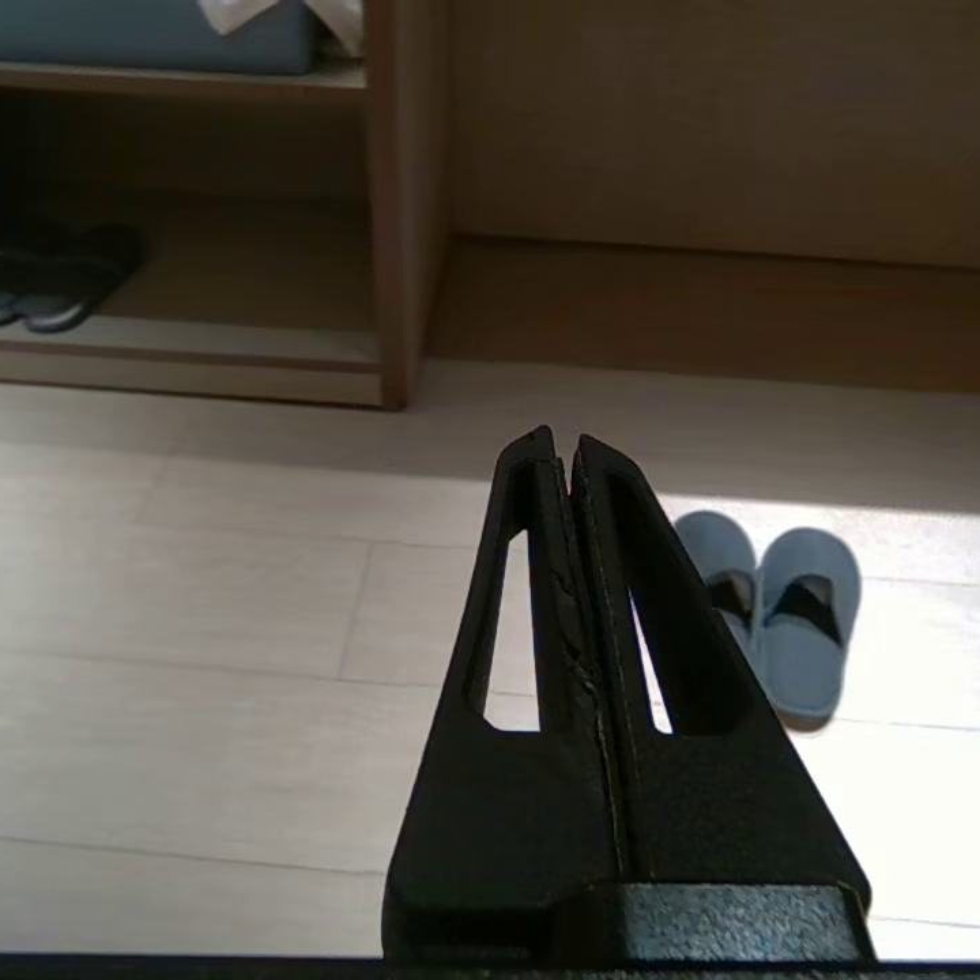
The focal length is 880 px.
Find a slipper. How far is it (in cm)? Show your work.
Location: (811, 583)
Opposite edges: (759, 622), (853, 627)
Size in pixels = sqrt((853 - 759)**2 + (627 - 622)**2) = 94 px
Actual size ~ 9.8 cm
Distance from the camera = focal length * actual size / size in pixels = 880 * 9.8 / 94 = 91.7 cm
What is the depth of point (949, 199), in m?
1.48
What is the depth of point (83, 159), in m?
1.51
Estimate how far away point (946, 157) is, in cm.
143.4
